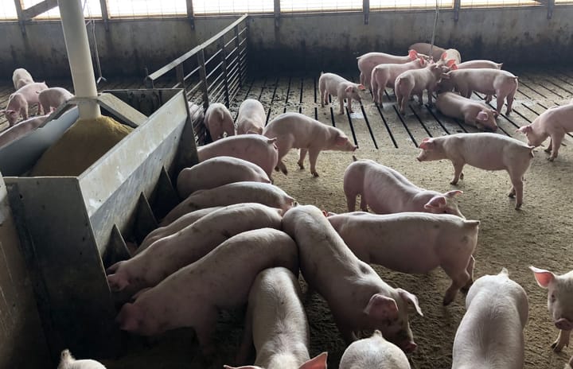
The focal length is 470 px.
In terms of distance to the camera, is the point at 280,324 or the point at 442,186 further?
the point at 442,186

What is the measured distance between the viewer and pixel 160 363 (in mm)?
1969

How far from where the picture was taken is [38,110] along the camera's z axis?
6.20 meters

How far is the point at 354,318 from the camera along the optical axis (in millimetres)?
1869

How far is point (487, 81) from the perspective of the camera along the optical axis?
569 centimetres

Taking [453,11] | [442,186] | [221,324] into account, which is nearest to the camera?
[221,324]

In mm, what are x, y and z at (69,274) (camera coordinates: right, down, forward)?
(-822, 342, 1795)

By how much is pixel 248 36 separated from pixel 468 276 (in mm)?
7305

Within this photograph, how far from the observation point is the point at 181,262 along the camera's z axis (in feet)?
6.94

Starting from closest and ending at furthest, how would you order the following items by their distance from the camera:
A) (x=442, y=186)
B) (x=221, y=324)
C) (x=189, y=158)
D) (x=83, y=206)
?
(x=83, y=206)
(x=221, y=324)
(x=189, y=158)
(x=442, y=186)

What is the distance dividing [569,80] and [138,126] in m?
7.01

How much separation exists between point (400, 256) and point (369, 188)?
0.76 meters

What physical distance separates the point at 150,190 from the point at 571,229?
258 centimetres

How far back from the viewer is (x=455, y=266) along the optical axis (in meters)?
2.27

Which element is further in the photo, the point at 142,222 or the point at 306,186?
the point at 306,186

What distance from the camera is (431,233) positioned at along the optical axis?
2271 millimetres

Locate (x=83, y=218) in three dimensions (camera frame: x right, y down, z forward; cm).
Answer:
(-73, 12, 171)

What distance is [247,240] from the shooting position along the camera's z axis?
80.7 inches

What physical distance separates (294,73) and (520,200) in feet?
19.4

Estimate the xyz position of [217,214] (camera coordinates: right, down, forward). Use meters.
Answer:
(-0.33, 0.14, 2.26)

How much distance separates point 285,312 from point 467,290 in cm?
116

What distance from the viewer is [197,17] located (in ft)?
28.0

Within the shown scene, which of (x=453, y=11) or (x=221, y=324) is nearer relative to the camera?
(x=221, y=324)
